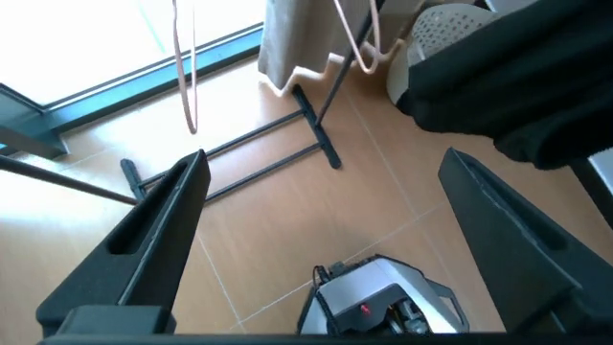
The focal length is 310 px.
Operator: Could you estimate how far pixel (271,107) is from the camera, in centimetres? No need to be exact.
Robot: 137 centimetres
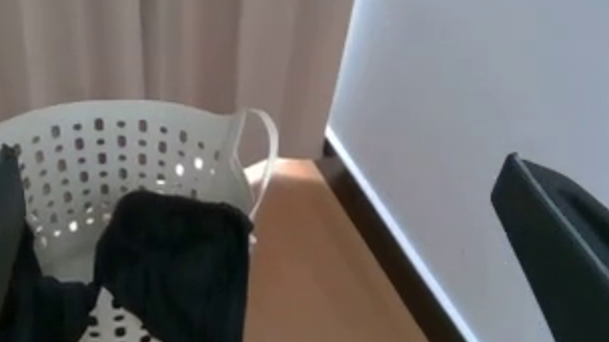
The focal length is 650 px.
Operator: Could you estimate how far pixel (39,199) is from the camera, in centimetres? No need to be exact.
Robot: 98 centimetres
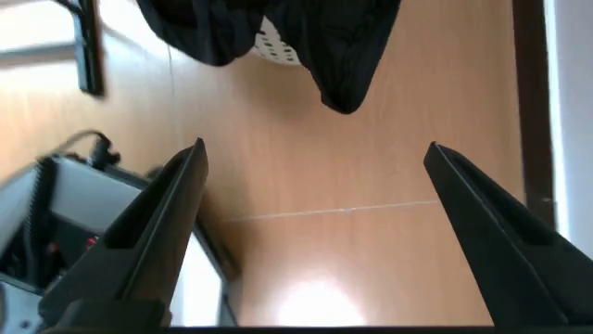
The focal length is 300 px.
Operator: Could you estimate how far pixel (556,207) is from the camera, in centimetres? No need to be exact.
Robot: 62 centimetres
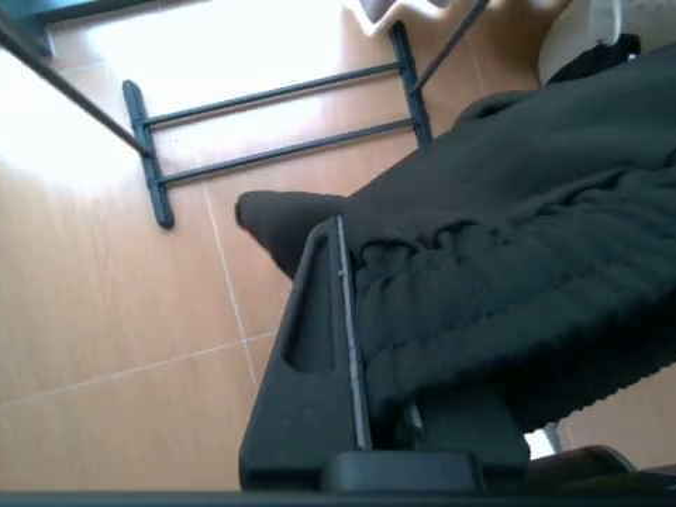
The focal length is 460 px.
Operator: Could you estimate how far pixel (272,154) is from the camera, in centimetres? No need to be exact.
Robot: 127 centimetres
